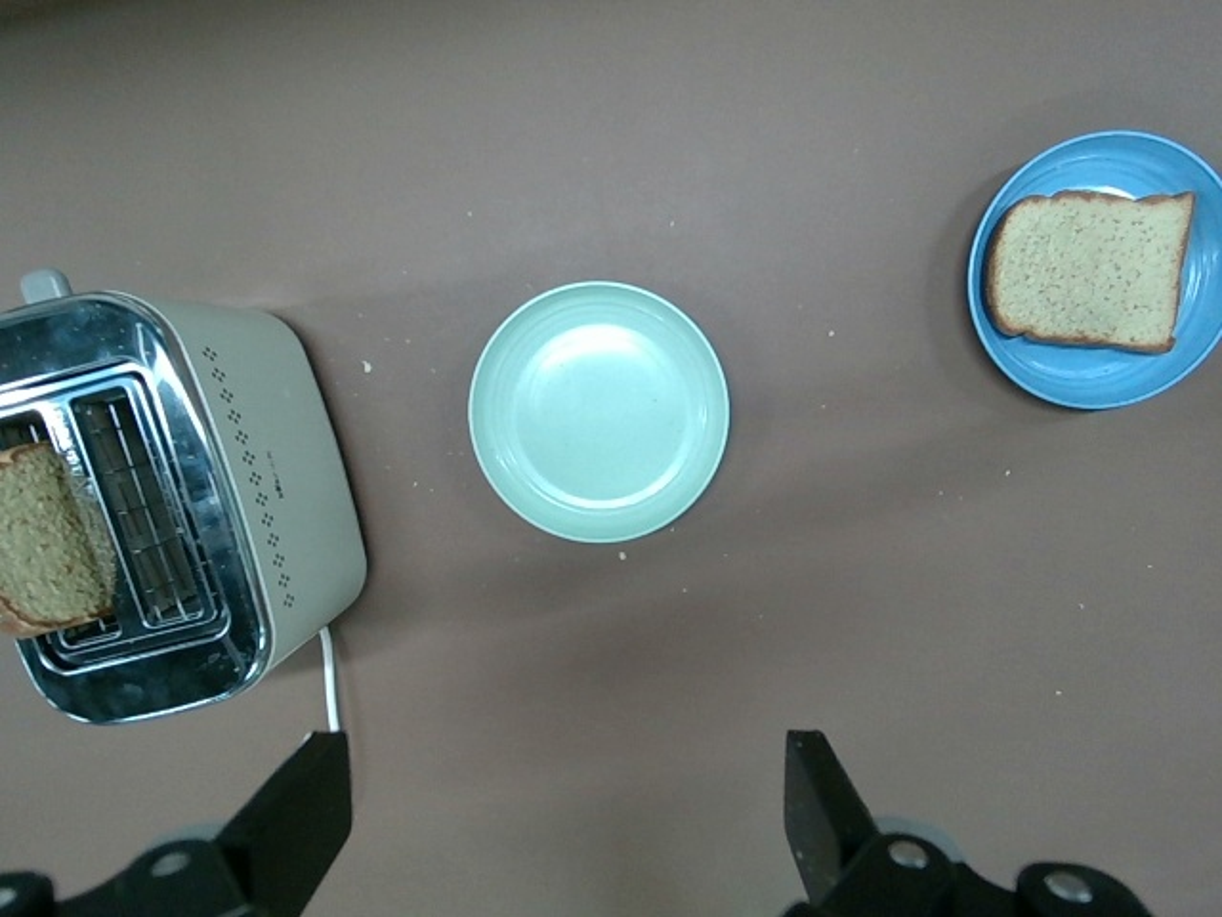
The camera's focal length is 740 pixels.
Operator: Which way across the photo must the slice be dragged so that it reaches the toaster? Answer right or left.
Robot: Left
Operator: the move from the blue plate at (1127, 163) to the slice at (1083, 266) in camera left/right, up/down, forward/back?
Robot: Left by 3.2 cm / down by 7.6 cm / forward by 0.0 cm
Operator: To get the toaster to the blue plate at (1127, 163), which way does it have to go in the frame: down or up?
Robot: Up
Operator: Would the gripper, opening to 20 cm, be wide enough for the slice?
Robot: Yes
